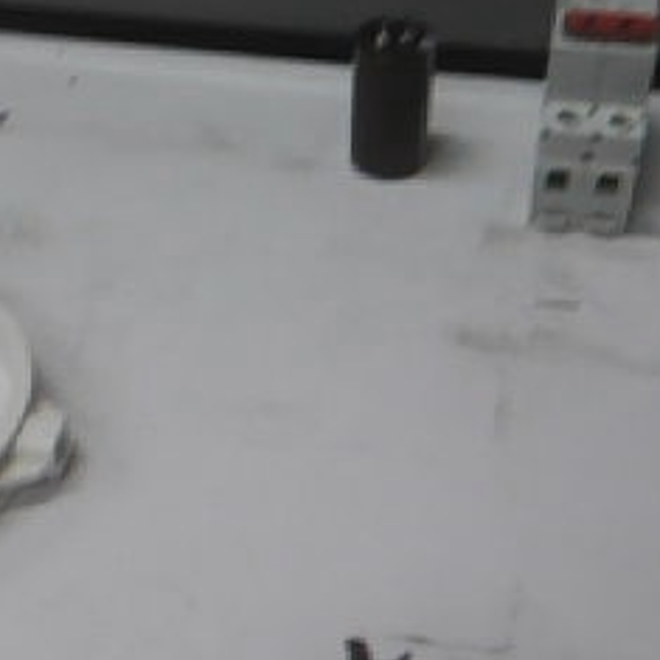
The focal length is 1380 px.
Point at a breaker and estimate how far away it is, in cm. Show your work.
Pixel: (608, 15)
Endpoints: (543, 98), (646, 111)
Span in the image = √((646 − 543)² + (111 − 98)²) = 104 px
Real span ≈ 3.5 cm
Depth = focal length × real span ÷ span in the image = 1380 × 3.5 ÷ 104 = 46.4 cm
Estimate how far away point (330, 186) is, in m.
0.522
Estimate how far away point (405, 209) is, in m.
0.512
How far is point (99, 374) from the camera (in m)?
0.454
